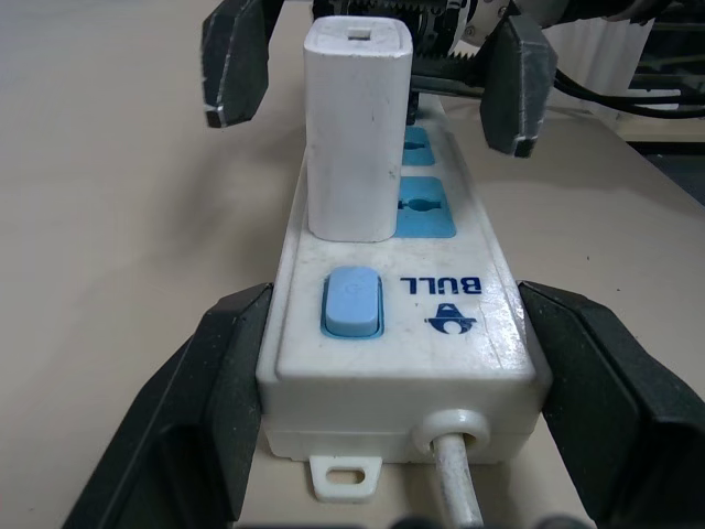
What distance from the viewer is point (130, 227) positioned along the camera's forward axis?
0.167 m

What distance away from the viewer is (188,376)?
6.7cm

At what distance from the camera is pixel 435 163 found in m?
0.145

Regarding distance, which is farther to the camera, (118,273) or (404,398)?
(118,273)

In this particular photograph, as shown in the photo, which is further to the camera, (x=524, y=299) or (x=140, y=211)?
(x=140, y=211)

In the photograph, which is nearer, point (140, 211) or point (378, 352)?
point (378, 352)

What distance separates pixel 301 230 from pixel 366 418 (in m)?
0.052

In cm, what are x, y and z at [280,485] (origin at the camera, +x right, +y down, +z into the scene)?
(-1.6, 4.9, 9.6)

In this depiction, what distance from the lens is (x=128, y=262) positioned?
5.93 inches

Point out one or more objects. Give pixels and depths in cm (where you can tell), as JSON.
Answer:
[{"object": "long white plastic power strip", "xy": [396, 331], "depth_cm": 8.9}, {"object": "thin white cord", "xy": [458, 485]}, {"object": "small white boxy charger", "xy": [354, 132], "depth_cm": 9.2}, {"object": "small blue rocker switch", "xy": [350, 302], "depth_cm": 9.0}]

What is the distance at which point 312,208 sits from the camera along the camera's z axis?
0.108m

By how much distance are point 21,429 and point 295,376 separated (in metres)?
0.075

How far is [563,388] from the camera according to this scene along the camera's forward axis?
0.258 ft

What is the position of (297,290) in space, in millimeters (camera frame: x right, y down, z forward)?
(-12, 5, 98)

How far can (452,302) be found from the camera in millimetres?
96

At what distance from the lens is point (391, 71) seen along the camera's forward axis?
84 mm

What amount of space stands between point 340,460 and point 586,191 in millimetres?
163

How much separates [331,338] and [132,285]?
8.7 centimetres
